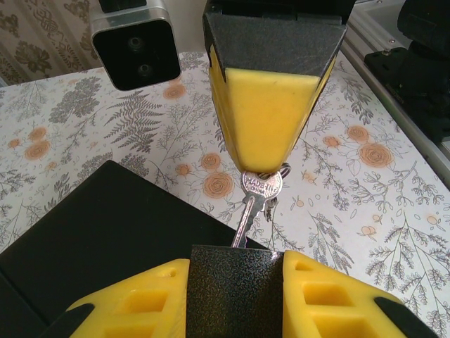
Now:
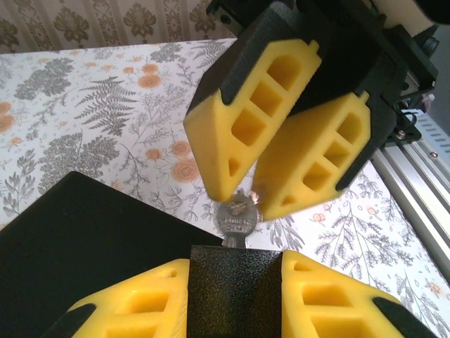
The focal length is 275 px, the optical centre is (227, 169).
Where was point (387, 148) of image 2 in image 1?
[444, 143]
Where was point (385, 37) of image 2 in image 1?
out of view
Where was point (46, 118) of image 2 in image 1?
[77, 140]
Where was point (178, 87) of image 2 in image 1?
[204, 95]
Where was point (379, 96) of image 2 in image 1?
moved
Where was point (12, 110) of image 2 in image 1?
[47, 134]
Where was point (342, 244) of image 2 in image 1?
[398, 262]
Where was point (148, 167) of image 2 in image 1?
[178, 184]
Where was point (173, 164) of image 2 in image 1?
[203, 179]
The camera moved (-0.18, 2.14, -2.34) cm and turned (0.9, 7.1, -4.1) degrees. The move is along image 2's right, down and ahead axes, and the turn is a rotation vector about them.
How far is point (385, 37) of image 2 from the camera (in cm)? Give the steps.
Match in image 1: out of view, so can't triangulate
Depth by eye ≈ 11.3 cm
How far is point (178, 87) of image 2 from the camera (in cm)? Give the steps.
Match in image 1: (204, 95)
Lens distortion: small
Without the rotation = (204, 95) rotated by (-0.9, -7.1, 4.1) degrees = (175, 96)
Shift in y = 96 - 87 = 9 px, too small to triangulate
Depth by eye ≈ 47.8 cm
